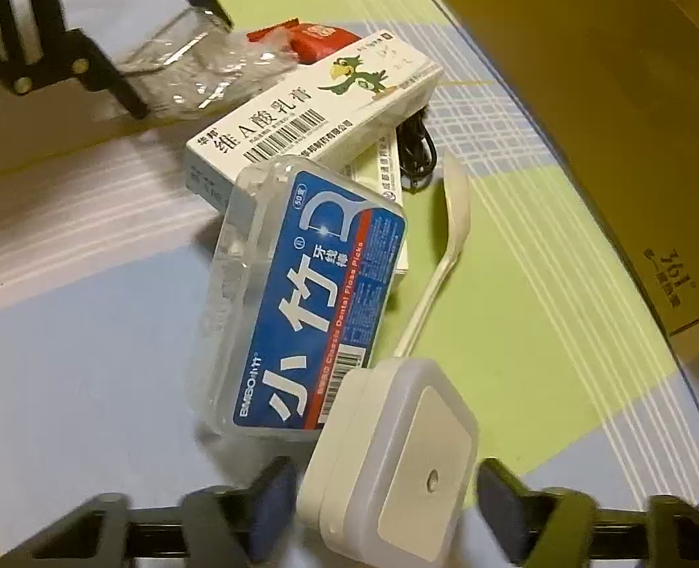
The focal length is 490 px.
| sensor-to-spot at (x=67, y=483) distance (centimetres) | 16 |
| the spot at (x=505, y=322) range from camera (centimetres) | 23 |
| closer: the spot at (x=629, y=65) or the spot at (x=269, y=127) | spot at (x=269, y=127) |
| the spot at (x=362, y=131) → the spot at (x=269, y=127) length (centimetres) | 4 |
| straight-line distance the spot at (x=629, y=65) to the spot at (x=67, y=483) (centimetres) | 34 |
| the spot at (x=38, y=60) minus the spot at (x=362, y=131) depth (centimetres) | -5 |
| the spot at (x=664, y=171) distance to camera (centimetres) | 23 |
